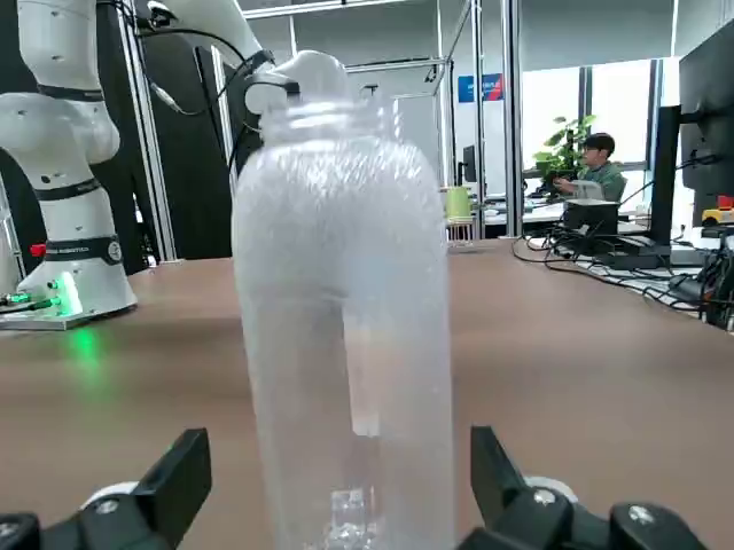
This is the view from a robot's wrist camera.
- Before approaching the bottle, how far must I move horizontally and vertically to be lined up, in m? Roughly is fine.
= left: 0.00; up: 0.03
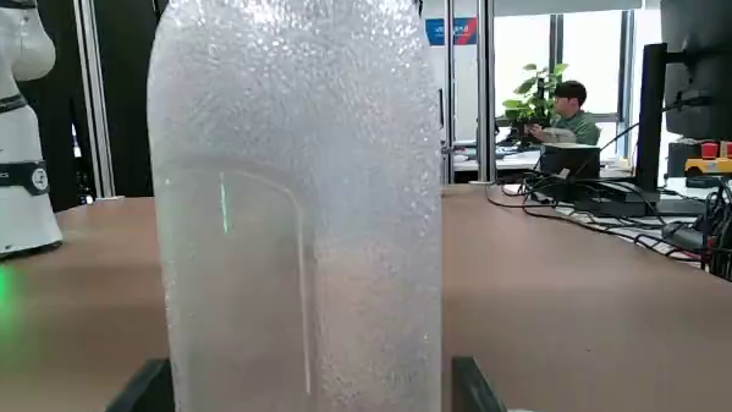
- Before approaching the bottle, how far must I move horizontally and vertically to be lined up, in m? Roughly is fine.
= left: 0.00; up: 0.06
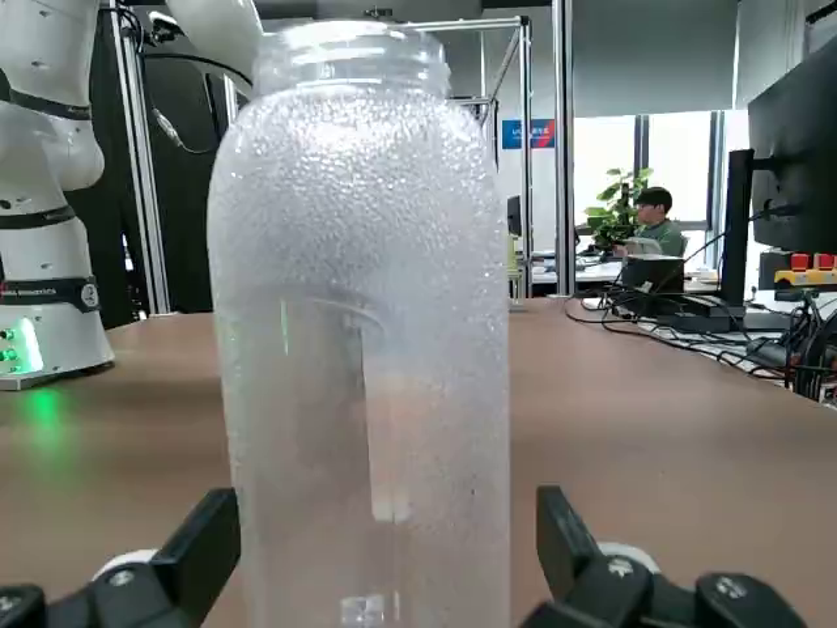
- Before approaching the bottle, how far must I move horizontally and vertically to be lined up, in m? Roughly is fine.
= left: 0.00; up: 0.06
